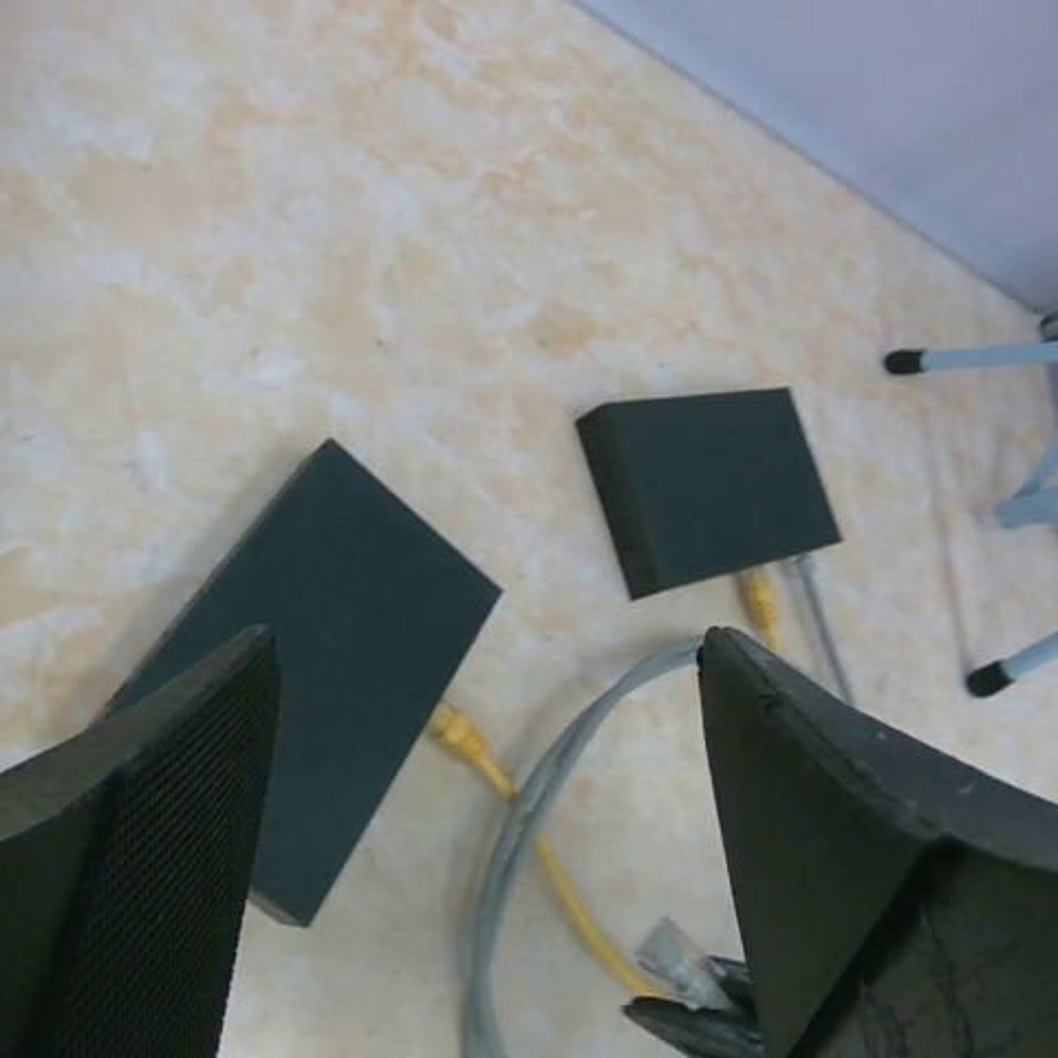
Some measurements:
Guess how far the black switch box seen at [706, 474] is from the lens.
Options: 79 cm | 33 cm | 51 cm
51 cm
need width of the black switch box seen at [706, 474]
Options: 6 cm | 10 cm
10 cm
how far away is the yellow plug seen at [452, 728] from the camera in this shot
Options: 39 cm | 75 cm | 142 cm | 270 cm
39 cm
